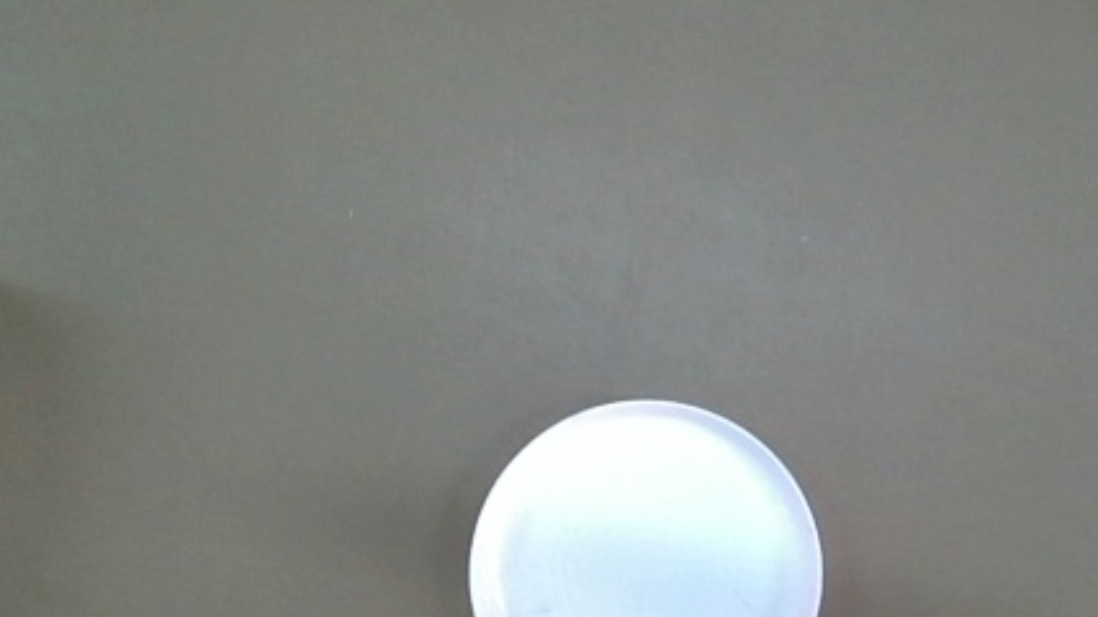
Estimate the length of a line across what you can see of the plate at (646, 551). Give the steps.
Real size ≈ 18.6 cm
Opposite edges: (469, 574), (821, 574)
Size in the image = 821 - 469 = 352 px
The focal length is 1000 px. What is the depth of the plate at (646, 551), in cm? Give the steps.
Distance from the camera = focal length × real size / size in the image = 1000 × 18.6 / 352 = 52.8 cm
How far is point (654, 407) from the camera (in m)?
0.52
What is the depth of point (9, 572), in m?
0.54
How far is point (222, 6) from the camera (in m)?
0.52
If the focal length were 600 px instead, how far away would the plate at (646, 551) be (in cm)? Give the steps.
Distance from the camera = focal length × real size / size in the image = 600 × 18.6 / 352 = 31.7 cm
